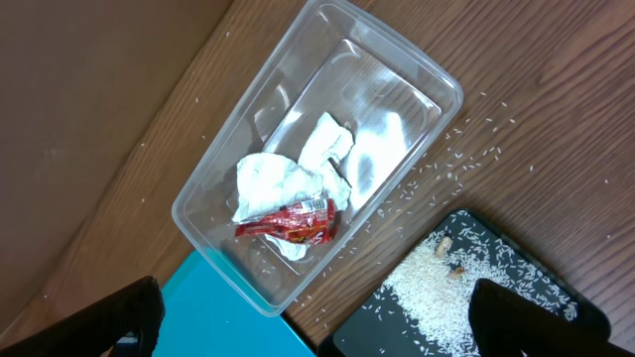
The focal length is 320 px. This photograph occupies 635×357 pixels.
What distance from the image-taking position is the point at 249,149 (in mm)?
447

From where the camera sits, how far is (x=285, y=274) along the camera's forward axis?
45.9cm

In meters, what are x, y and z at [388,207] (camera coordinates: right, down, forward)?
(0.093, 0.039, 0.407)

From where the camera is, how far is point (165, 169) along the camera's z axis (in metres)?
0.524

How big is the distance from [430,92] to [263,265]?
0.325 m

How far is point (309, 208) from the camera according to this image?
1.357 feet

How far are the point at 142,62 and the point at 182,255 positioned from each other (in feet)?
0.970

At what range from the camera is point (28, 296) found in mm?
640

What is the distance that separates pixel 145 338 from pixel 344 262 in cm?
36.1

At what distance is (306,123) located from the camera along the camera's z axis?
436 mm

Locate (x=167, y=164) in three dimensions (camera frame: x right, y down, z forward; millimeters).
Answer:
(-240, -21, 522)

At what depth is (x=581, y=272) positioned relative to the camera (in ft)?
1.126

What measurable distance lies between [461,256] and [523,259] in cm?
6.3

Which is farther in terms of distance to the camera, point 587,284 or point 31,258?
point 31,258

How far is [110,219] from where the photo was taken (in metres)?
0.571

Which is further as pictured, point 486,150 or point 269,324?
point 269,324

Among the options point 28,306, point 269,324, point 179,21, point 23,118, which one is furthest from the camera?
point 28,306

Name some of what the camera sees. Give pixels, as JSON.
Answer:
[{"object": "clear bin", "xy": [317, 149]}]
